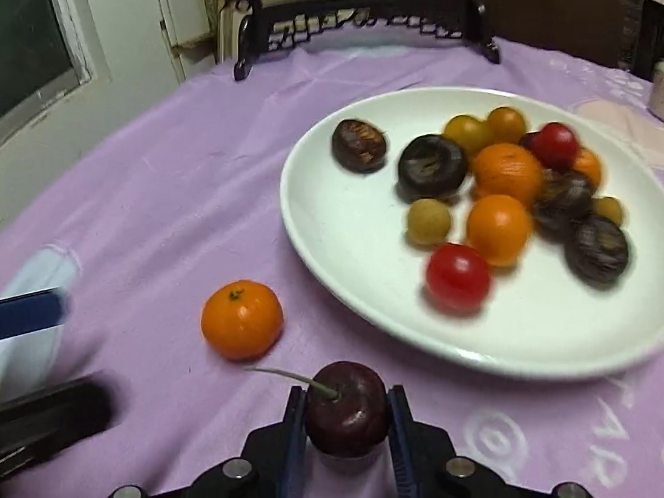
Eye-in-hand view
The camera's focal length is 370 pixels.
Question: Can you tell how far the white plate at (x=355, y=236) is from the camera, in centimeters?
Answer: Approximately 20.4 cm.

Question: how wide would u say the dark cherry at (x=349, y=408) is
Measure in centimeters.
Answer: I'd put it at 2.5 cm.

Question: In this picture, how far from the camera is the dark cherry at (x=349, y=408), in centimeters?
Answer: Looks like 10.6 cm.

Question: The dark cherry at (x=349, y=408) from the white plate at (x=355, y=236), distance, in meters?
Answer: Roughly 0.119 m in a straight line.

